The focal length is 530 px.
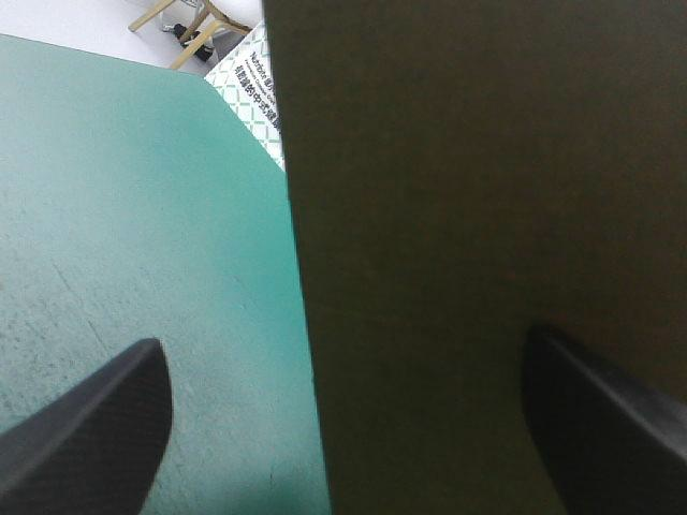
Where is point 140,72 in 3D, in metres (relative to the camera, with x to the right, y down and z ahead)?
(-0.257, -0.206, 0.692)

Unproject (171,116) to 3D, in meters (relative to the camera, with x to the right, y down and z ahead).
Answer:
(-0.211, -0.145, 0.672)

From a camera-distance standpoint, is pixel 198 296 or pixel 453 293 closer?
pixel 453 293

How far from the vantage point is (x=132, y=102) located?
623mm

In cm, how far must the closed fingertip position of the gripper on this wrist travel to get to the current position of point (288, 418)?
36.2

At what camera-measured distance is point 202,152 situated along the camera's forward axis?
666 millimetres

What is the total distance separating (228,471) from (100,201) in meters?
0.25

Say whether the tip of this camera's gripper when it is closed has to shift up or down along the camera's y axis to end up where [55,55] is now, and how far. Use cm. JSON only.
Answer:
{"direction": "up", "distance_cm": 21.9}

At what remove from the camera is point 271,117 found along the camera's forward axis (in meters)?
1.08

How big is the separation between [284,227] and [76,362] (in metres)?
0.38

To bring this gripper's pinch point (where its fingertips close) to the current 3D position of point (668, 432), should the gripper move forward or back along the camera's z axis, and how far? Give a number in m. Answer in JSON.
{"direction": "back", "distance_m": 0.045}

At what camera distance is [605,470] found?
0.09m

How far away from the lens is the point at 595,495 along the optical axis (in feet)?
0.30

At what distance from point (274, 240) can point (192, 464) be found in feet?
1.08

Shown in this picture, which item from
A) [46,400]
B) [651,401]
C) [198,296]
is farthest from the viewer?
[198,296]

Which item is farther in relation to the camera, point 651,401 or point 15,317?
point 15,317

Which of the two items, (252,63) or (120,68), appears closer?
(120,68)

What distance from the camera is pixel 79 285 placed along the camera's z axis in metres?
0.39

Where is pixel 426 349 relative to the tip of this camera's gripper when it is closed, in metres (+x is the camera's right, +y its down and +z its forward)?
(0.019, -0.003, 0.007)

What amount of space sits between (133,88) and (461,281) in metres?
0.62

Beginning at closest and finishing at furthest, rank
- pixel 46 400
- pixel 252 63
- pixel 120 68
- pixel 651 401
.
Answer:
pixel 651 401 < pixel 46 400 < pixel 120 68 < pixel 252 63

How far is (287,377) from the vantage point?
19.30 inches

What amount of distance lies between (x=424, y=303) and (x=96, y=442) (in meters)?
0.07

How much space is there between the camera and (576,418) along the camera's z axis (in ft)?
0.31

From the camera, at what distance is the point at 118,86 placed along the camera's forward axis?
625 millimetres

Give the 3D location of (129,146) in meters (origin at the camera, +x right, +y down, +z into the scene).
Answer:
(-0.218, -0.088, 0.556)

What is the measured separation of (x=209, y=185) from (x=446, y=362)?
1.759 feet
